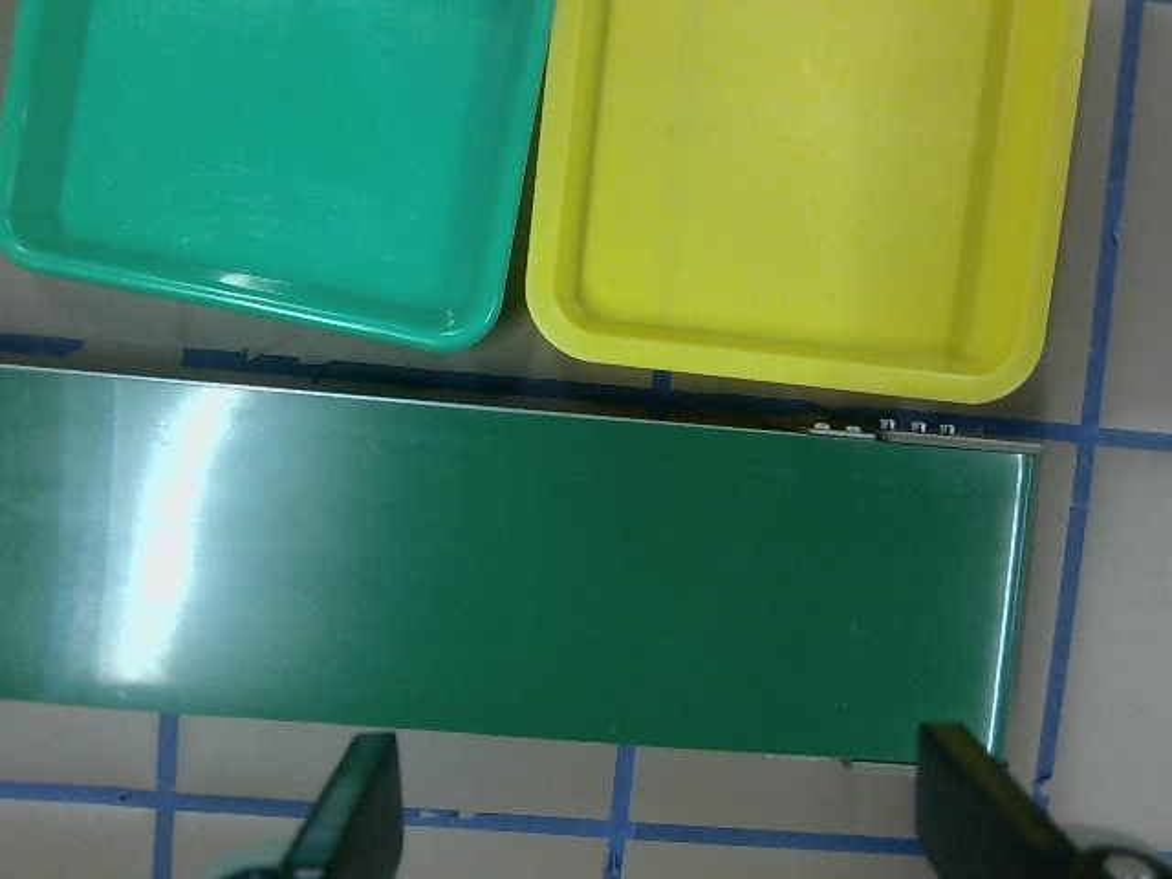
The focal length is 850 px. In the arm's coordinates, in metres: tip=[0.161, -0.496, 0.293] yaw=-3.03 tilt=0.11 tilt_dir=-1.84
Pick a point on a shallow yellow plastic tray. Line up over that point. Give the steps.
Shallow yellow plastic tray: at (795, 191)
Spot straight below the gripper: (597, 565)
Gap right in the image ≈ 0.110 m
Gap up in the image ≈ 0.184 m
Image right, in the arm's axes = (cos(yaw), sin(yaw)) = (cos(-3.03), sin(-3.03)) = (-0.994, -0.111)
Image up, in the arm's axes = (-sin(yaw), cos(yaw)) = (0.111, -0.994)
Move = gap right * image right + gap up * image up = 0.110 * (-0.994, -0.111) + 0.184 * (0.111, -0.994) = (-0.089, -0.195) m
New position = tip + move = (0.161, -0.496) + (-0.089, -0.195) = (0.072, -0.691) m
Length of the move = sqrt((-0.089)^2 + (-0.195)^2) = 0.214 m
Already lined up (within 0.02 m)? 0.214 >= 0.02, so no
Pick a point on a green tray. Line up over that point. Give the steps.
Green tray: at (312, 163)
Spot straight below the gripper: (597, 565)
Gap right in the image ≈ -0.138 m
Gap up in the image ≈ 0.200 m
Image right, in the arm's axes = (cos(yaw), sin(yaw)) = (cos(-3.03), sin(-3.03)) = (-0.994, -0.111)
Image up, in the arm's axes = (-sin(yaw), cos(yaw)) = (0.111, -0.994)
Move = gap right * image right + gap up * image up = -0.138 * (-0.994, -0.111) + 0.200 * (0.111, -0.994) = (0.159, -0.183) m
New position = tip + move = (0.161, -0.496) + (0.159, -0.183) = (0.320, -0.679) m
Length of the move = sqrt(0.159^2 + (-0.183)^2) = 0.242 m
Already lined up (within 0.02 m)? 0.242 >= 0.02, so no
